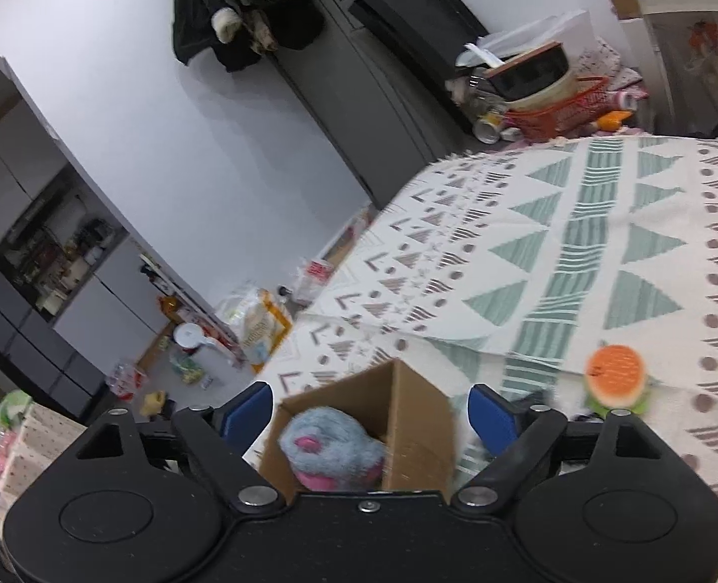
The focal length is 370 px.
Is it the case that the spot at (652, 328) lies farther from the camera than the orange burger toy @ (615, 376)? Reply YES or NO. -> YES
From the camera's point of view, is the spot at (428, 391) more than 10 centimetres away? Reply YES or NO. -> YES
